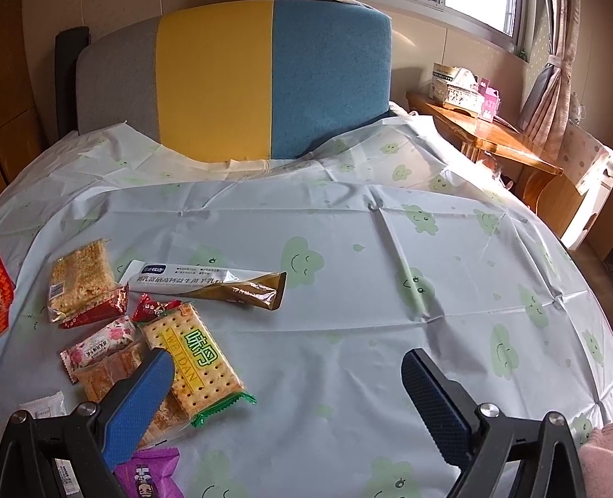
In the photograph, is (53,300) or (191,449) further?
(53,300)

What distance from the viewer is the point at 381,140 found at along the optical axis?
0.719 metres

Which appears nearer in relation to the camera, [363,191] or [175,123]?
[363,191]

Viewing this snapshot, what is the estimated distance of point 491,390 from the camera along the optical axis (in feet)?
0.627

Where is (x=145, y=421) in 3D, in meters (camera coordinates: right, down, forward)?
(-0.055, 0.059, 0.071)

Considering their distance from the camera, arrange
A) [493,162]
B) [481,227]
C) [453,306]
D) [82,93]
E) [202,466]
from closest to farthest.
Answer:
[202,466]
[453,306]
[481,227]
[82,93]
[493,162]

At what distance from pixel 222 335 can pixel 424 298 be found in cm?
19.7

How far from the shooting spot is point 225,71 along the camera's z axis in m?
0.700

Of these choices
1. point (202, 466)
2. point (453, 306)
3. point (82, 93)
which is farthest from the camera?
point (82, 93)

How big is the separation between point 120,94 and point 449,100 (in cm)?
114.2

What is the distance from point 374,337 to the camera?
0.759 ft

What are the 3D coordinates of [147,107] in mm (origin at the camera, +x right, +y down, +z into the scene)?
(-506, -476, 724)

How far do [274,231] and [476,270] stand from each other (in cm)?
25.0

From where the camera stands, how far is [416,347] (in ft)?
0.742

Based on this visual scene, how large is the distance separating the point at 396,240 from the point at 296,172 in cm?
39.8

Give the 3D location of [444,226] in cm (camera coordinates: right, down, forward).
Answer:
(19.0, -3.3, 35.3)

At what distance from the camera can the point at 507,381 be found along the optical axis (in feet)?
0.647

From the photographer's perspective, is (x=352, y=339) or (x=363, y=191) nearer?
(x=352, y=339)

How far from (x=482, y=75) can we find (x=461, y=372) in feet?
4.582

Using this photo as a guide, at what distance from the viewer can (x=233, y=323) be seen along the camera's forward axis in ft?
0.759

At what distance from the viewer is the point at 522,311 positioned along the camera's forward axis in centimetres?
25.8

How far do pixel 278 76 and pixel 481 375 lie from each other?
85.5 centimetres

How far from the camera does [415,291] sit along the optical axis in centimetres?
27.1
